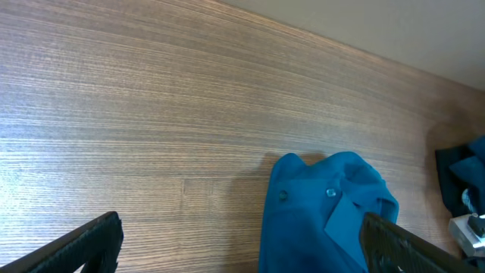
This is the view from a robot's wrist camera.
In the gripper's forward direction, the gap from the tips to the cloth at (322, 196) measures 0.180 m.
To center on the cloth at (322, 196), the arm must translate right.
